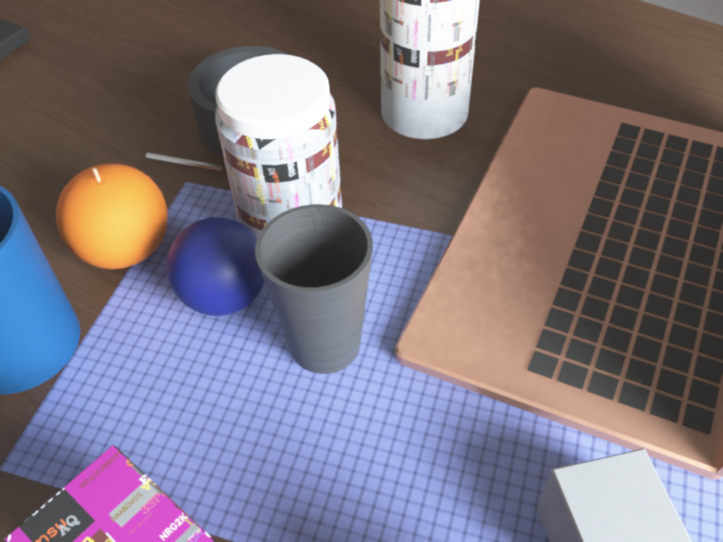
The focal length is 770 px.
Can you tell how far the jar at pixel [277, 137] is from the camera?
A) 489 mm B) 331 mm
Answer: A
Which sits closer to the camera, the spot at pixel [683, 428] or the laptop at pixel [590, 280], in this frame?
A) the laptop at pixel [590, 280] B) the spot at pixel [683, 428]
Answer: B
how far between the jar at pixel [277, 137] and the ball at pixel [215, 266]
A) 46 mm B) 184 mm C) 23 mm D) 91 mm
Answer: D
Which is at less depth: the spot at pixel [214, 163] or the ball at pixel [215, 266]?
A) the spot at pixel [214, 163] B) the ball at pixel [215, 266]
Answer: B
